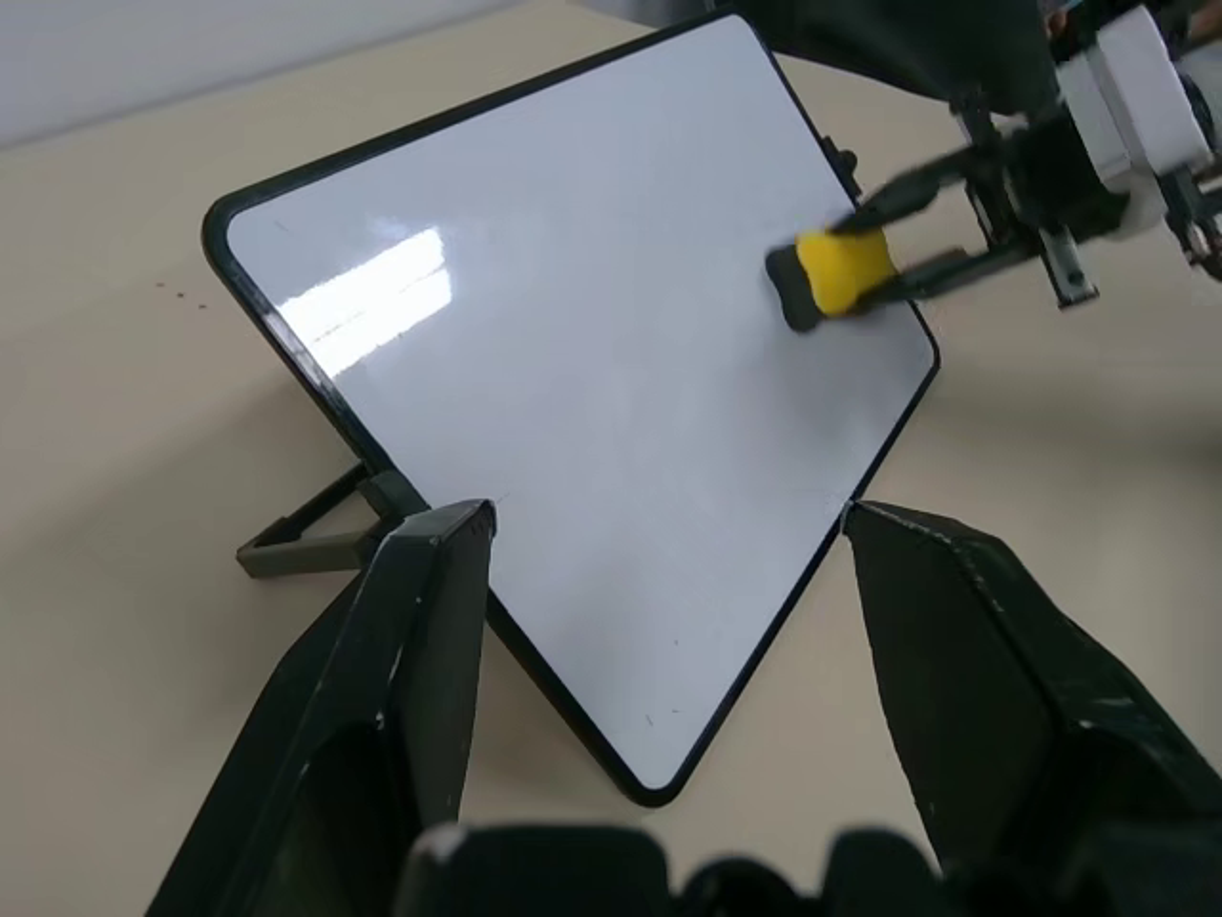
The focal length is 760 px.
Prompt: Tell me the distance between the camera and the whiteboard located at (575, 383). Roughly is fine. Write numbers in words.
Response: twenty-three centimetres

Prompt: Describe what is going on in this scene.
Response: A robot gripper is holding a yellow and black eraser against a small framed whiteboard on a pale tabletop. The jaws of another gripper, the one carrying the camera, frame the lower part of the view.

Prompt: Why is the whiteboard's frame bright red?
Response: It isn't red; the frame is black.

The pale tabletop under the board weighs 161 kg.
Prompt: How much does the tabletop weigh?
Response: The tabletop weighs 161 kg.

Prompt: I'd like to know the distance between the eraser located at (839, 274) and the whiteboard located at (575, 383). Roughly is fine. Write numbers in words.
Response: thirteen centimetres

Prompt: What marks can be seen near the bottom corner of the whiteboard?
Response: A few tiny dark marks.

